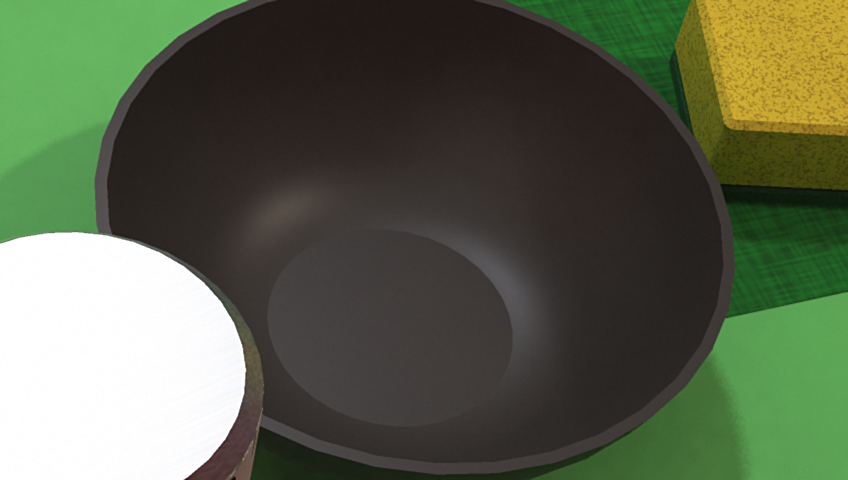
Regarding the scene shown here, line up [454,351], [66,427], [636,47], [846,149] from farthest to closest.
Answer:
1. [636,47]
2. [846,149]
3. [454,351]
4. [66,427]

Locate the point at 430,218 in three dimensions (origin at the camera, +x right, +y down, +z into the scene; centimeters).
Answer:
(0.2, -0.6, 58.8)

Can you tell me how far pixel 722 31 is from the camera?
0.61 meters

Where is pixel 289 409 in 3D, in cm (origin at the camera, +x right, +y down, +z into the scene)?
(-3.4, 4.3, 53.9)

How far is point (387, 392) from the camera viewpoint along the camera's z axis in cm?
54.9

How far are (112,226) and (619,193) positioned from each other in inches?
5.59

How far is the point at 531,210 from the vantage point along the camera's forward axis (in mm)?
585

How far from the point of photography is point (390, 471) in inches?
18.76

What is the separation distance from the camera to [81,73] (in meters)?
0.61

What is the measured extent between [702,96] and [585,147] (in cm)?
5.3

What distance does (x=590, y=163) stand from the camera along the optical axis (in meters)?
0.58

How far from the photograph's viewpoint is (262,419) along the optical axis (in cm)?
47.7

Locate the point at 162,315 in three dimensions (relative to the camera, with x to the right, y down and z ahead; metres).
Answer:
(-0.052, 0.015, 0.420)

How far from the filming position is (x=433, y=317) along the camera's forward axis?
1.861 feet

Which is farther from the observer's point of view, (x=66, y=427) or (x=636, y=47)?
(x=636, y=47)

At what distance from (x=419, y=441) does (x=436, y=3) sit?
0.399ft

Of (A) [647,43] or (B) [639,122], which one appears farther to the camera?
(A) [647,43]

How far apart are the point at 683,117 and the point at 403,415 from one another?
0.475 ft

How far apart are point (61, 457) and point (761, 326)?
25.3 centimetres

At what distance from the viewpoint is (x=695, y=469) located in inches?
21.81

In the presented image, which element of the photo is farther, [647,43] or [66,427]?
[647,43]

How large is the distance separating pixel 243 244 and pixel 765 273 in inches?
5.86

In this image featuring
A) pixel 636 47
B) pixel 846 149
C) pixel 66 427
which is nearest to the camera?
pixel 66 427
